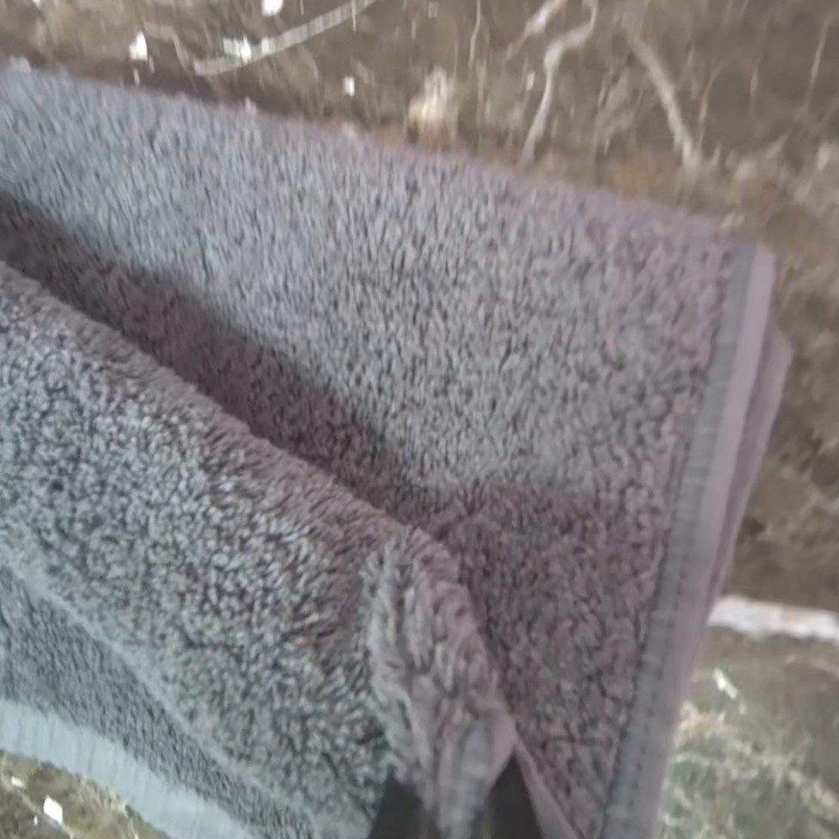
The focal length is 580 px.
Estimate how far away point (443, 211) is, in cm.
15.8
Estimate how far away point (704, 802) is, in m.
0.153
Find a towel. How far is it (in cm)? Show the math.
Location: (336, 403)
Endpoints: (75, 770), (225, 108)
Apparent size = √((225 - 75)² + (770 - 108)²) = 679 px
Real size ≈ 19.7 cm
Depth = focal length · real size / apparent size = 580 · 19.7 / 679 = 16.8 cm
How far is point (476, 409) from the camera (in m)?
0.149
